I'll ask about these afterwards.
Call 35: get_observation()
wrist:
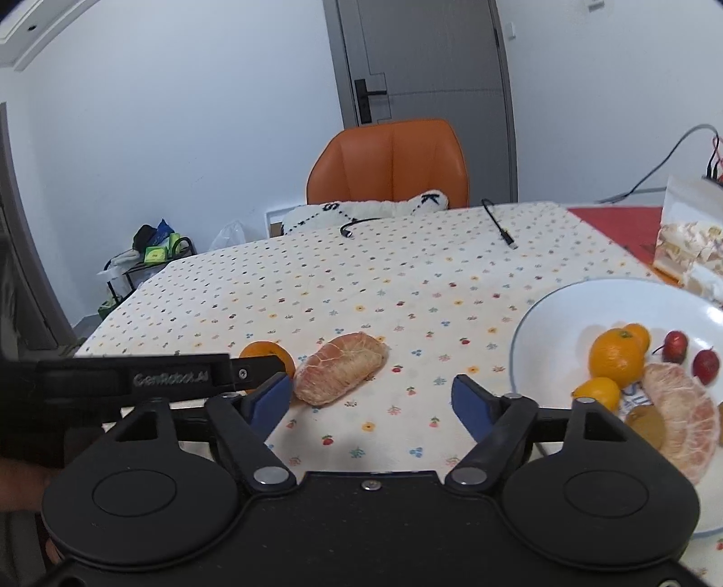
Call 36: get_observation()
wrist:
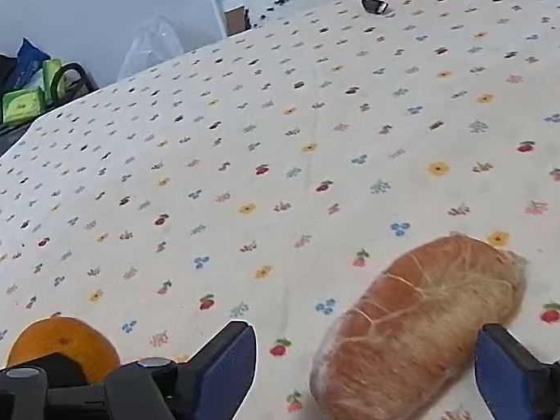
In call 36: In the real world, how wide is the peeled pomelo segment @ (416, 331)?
Something like 4 cm.
